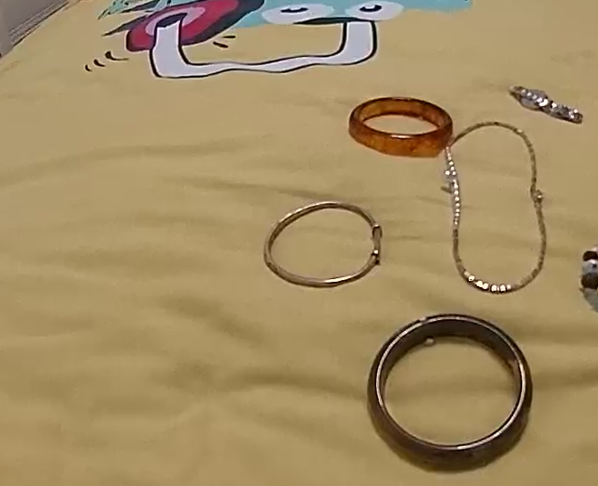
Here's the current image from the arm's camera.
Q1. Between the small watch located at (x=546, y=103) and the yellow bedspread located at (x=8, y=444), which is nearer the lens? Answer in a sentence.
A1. Checking the yellow bedspread located at (x=8, y=444) against the small watch located at (x=546, y=103), the one with less depth is the yellow bedspread.

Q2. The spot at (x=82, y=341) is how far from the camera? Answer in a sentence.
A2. The image puts the spot at (x=82, y=341) at a depth of 11.4 inches.

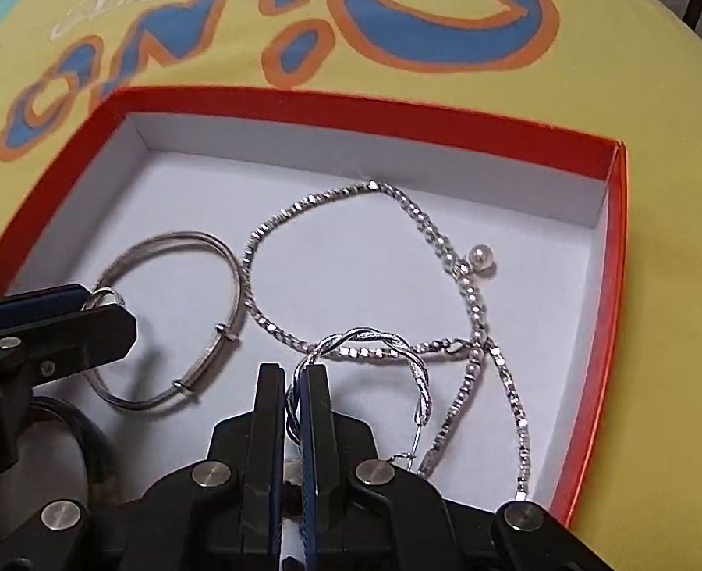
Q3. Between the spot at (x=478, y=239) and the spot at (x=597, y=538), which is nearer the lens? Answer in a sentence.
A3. Checking the spot at (x=597, y=538) against the spot at (x=478, y=239), the one with less depth is the spot at (x=597, y=538).

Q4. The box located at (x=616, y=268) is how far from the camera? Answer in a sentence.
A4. The image puts the box located at (x=616, y=268) at a depth of 4.1 inches.

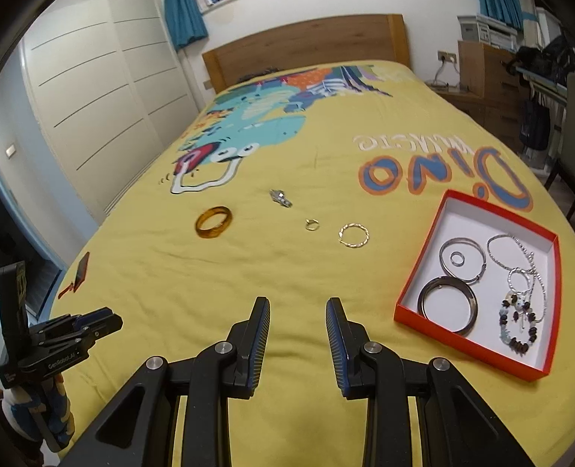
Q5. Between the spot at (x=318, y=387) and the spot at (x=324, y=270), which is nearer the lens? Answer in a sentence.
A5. Checking the spot at (x=324, y=270) against the spot at (x=318, y=387), the one with less depth is the spot at (x=318, y=387).

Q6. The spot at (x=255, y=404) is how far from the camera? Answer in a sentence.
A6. The image puts the spot at (x=255, y=404) at a depth of 7.4 inches.

